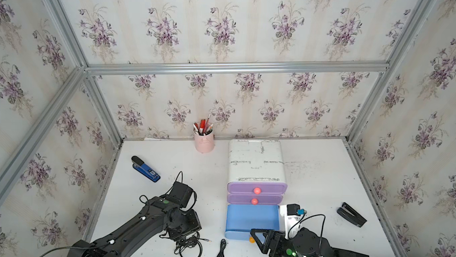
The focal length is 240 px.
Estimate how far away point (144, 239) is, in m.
0.547
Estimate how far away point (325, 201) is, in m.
0.996
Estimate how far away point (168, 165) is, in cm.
112.7
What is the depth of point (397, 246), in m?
0.933
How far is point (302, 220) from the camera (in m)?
0.627
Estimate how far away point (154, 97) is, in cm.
108.9
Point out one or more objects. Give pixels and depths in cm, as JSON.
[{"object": "aluminium frame rail", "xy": [199, 69], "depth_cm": 98.1}, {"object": "red pens in cup", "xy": [202, 129], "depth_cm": 113.5}, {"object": "blue stapler", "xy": [138, 165], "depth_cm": 107.2}, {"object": "white drawer cabinet", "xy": [249, 159], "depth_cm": 85.0}, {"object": "pink pen cup", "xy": [205, 144], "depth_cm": 113.6}, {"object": "black stapler", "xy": [346, 211], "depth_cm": 95.3}]
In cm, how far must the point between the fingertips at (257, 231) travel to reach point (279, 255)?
10.3
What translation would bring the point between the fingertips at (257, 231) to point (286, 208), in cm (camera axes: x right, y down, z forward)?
6.9, -7.7, -5.7
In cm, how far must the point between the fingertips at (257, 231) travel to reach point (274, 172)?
21.9
